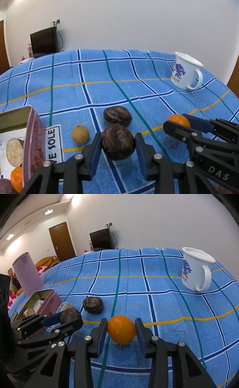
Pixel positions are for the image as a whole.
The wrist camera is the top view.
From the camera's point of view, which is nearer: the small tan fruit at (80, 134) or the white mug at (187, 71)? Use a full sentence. Looking at the small tan fruit at (80, 134) and the white mug at (187, 71), what sits nearer the lens is the small tan fruit.
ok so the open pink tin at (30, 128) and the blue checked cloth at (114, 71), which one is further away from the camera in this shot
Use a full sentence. Of the open pink tin at (30, 128) and the blue checked cloth at (114, 71), the one farther from the camera is the blue checked cloth.
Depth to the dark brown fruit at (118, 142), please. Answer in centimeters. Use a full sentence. The dark brown fruit at (118, 142) appears at a camera distance of 9.9 centimeters.
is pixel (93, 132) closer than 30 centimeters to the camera yep
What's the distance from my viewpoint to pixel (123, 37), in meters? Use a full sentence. Pixel (123, 37) lies at roughly 1.119 meters from the camera.
